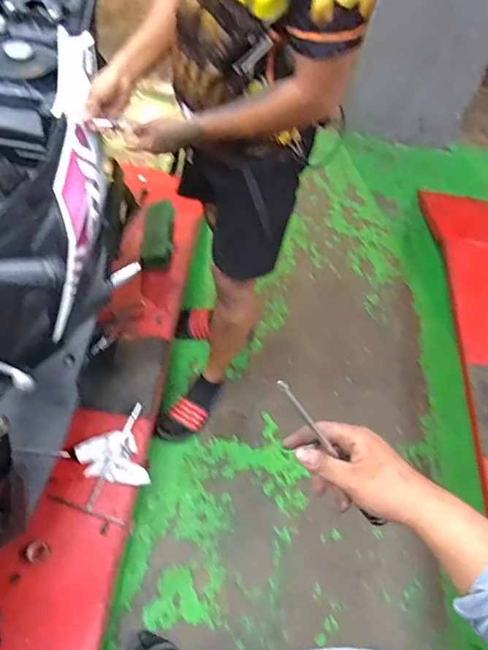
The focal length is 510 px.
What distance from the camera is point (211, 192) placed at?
1206 millimetres

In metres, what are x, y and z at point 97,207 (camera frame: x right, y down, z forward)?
(-0.323, -0.260, 1.115)

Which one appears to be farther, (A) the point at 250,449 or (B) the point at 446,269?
(B) the point at 446,269

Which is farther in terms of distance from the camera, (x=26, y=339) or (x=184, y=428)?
(x=184, y=428)

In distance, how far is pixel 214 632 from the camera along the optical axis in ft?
4.191

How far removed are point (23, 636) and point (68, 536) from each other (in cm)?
21.3

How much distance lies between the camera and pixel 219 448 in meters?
1.548

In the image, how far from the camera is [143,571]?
4.354ft

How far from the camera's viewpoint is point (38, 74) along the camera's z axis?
42.48 inches

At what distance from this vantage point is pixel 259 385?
1.657 metres

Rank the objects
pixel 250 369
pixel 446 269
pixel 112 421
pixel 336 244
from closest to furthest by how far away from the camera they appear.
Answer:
pixel 112 421, pixel 250 369, pixel 446 269, pixel 336 244

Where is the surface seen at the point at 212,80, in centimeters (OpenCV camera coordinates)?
(-5.7, -44.9, 92.9)

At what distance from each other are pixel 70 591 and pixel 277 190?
102.6 cm

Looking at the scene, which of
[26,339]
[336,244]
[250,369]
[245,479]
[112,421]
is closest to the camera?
[26,339]

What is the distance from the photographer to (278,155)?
1.034 meters

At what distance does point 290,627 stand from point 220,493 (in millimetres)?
384

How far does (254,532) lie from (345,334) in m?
0.775

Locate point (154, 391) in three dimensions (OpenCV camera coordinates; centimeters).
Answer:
(-25.6, 18.9, 144.8)

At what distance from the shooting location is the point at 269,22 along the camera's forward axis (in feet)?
2.680

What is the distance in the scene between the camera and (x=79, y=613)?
45.40 inches

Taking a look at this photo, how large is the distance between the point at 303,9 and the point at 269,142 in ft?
0.850

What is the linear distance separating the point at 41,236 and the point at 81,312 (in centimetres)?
20.7

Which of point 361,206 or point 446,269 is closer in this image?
point 446,269
